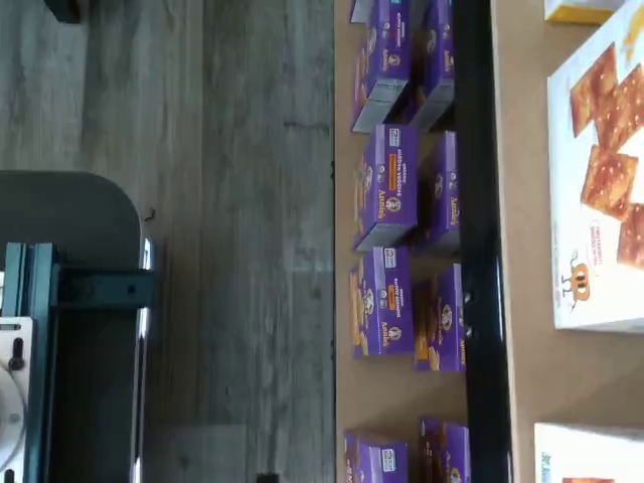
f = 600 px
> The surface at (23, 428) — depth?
Approximately 55.5 cm
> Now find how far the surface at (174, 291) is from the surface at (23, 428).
Approximately 45.5 cm
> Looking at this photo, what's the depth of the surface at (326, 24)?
Approximately 113.2 cm
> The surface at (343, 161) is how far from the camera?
Approximately 101.1 cm
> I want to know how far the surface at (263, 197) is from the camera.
Approximately 104.9 cm
